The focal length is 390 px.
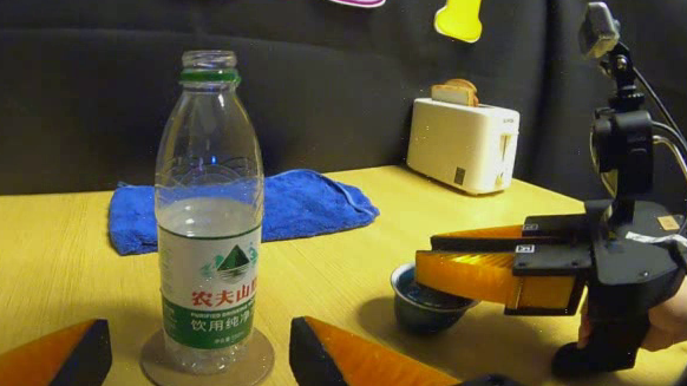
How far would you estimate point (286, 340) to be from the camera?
10.97 inches

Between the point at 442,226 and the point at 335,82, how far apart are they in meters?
0.311

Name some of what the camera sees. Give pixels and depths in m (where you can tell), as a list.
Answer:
- round brown coaster (209, 385): 0.212 m
- dark blue teacup (424, 306): 0.280 m
- uncapped clear water bottle (209, 217)

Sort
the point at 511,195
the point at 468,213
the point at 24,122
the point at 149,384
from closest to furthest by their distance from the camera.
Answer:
the point at 149,384 → the point at 24,122 → the point at 468,213 → the point at 511,195

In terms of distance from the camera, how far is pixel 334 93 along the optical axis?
2.059ft

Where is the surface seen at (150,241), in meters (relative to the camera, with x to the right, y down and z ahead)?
(-0.199, 0.063, 0.365)

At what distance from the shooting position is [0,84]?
0.312 metres

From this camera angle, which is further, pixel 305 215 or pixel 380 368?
pixel 305 215

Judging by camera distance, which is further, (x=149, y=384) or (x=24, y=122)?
(x=24, y=122)

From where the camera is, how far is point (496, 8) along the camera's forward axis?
2.510 feet

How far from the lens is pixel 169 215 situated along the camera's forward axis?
177 mm

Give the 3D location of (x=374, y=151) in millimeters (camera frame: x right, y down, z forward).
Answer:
(64, -90, 763)

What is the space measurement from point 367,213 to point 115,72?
0.398 meters

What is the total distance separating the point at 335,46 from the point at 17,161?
0.528 meters

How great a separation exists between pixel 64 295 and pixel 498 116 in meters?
0.706

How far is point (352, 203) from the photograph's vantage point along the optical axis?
21.36 inches

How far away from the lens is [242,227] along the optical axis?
0.617ft

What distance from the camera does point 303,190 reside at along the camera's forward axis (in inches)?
21.83
